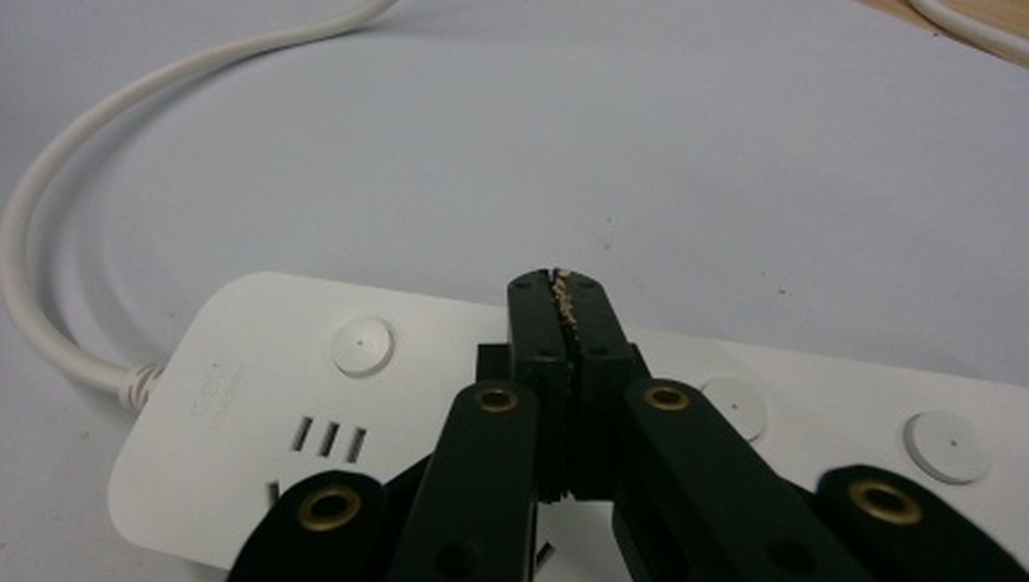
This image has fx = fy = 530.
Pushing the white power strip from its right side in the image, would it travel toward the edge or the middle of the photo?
the edge
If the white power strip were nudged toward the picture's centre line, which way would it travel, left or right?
right
